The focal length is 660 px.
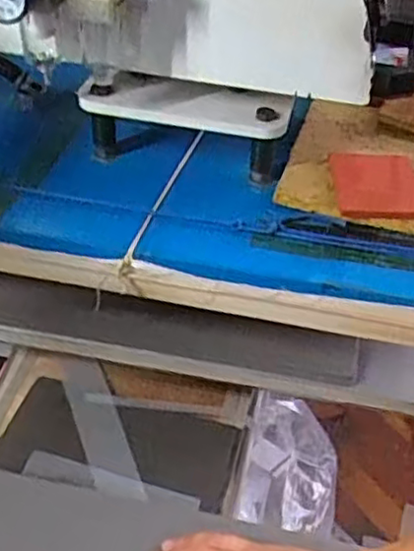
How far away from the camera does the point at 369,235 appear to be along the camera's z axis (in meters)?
0.568

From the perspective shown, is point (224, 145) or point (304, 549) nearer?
point (304, 549)

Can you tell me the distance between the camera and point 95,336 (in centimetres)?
66.8

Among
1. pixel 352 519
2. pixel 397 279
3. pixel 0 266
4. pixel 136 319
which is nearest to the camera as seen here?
pixel 397 279

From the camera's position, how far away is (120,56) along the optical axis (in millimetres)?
560

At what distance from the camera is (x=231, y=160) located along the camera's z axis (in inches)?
24.94

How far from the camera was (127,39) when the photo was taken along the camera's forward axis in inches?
21.46

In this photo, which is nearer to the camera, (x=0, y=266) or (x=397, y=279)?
(x=397, y=279)

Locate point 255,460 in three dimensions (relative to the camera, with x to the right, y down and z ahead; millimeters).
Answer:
(80, 299, 1096)

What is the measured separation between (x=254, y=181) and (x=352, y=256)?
0.127m

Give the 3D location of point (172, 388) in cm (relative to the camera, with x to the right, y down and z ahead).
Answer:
(-3.6, 12.0, 72.5)

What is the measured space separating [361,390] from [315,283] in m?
0.156

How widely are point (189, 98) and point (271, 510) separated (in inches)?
30.67

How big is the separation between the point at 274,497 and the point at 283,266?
691mm

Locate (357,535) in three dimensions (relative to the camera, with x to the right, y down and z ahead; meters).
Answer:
(0.330, 0.568, 1.483)

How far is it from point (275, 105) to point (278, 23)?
7.7 cm

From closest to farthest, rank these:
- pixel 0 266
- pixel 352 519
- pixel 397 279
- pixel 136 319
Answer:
pixel 397 279 < pixel 0 266 < pixel 136 319 < pixel 352 519

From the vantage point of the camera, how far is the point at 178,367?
0.658 m

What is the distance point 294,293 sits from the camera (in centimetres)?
53.7

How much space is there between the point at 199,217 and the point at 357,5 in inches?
8.60

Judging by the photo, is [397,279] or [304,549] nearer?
[304,549]

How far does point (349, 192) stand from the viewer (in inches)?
23.22

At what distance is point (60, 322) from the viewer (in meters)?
0.672
